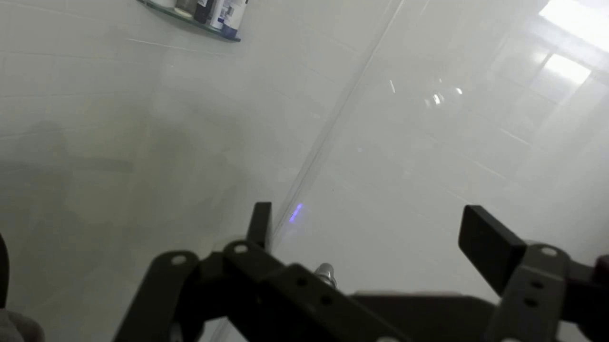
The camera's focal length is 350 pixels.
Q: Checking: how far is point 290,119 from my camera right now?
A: 1157 millimeters
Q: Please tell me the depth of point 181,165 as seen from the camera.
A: 1303 millimeters
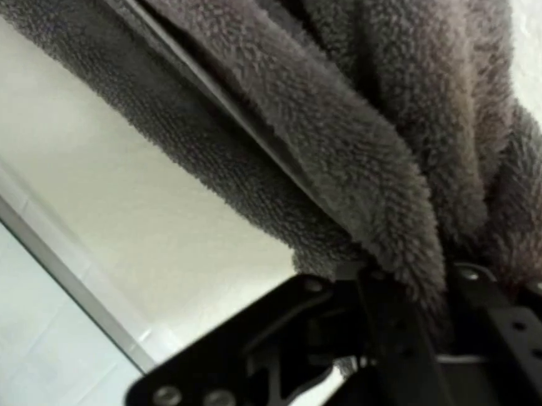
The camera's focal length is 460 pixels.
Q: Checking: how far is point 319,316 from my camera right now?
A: 114 millimeters
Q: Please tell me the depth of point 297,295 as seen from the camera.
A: 115 millimeters
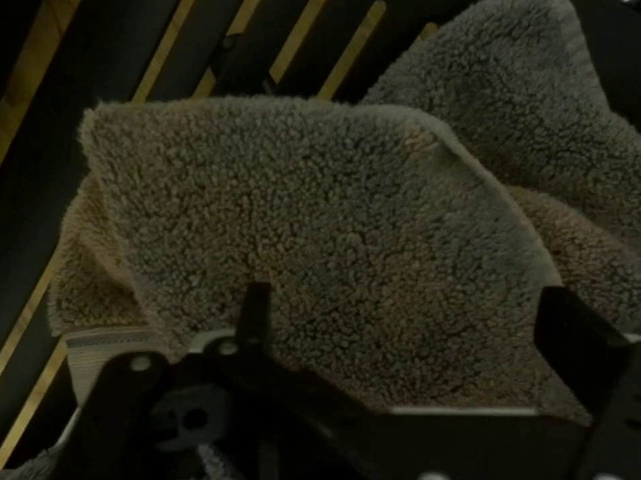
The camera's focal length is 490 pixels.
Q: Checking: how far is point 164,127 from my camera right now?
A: 173 millimeters
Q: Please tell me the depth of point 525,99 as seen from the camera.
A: 205 millimeters
